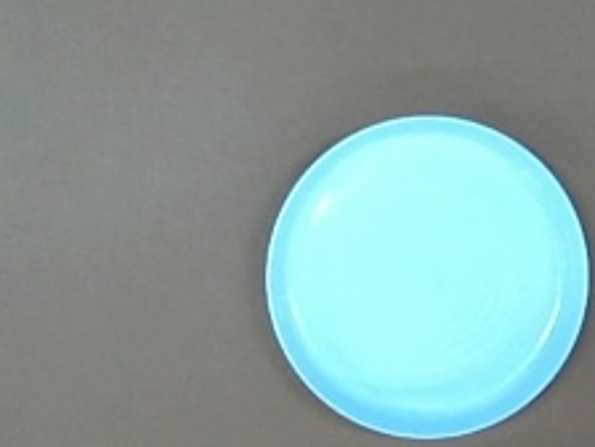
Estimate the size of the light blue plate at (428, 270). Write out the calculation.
True span ≈ 18.5 cm
Opposite edges: (314, 391), (541, 164)
Apparent span = √((541 - 314)² + (391 - 164)²) = 321 px
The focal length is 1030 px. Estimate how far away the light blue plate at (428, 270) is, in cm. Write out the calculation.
Distance = focal length × true span / apparent span = 1030 × 18.5 / 321 = 59.4 cm
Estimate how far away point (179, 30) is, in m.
0.591
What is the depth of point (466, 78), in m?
0.595
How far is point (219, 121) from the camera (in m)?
0.597
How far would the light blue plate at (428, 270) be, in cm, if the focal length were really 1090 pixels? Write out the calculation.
Distance = focal length × true span / apparent span = 1090 × 18.5 / 321 = 62.8 cm
